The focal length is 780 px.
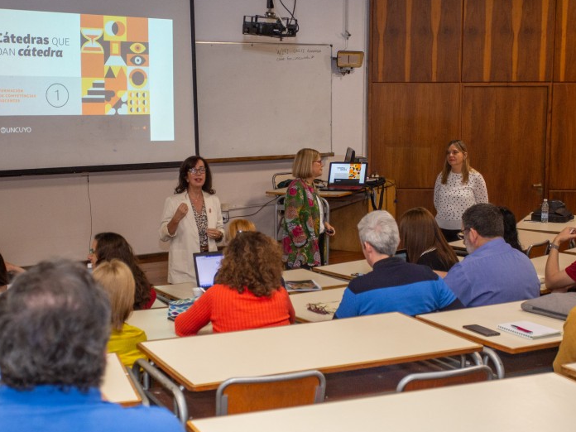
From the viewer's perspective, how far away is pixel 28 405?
4.23 ft

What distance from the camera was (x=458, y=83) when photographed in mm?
8731

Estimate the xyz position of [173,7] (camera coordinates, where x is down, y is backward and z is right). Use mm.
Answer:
(-2060, -7602, -1134)

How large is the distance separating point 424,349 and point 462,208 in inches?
150

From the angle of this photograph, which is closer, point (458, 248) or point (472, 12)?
point (458, 248)

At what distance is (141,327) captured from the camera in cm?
367

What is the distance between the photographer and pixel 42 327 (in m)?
1.28

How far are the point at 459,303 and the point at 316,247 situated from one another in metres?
2.20

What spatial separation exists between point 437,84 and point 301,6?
5.75 ft

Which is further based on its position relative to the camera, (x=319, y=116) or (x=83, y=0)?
(x=319, y=116)

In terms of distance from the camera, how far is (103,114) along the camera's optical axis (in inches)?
290

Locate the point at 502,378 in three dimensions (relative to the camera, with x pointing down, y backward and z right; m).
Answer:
(0.56, -2.76, 0.75)

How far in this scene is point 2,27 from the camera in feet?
22.2

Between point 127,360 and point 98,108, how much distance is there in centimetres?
470

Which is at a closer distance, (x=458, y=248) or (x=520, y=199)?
(x=458, y=248)

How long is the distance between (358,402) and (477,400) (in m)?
0.36

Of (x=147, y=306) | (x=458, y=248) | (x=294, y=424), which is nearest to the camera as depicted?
(x=294, y=424)

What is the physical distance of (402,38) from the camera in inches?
343

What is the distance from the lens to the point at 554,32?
8658mm

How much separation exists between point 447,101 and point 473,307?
5.39m

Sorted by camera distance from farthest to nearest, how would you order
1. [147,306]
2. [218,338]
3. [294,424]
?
[147,306] > [218,338] > [294,424]

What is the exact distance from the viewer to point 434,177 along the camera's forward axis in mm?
8815

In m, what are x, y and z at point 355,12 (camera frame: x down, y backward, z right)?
(-2.28, -8.71, 0.76)
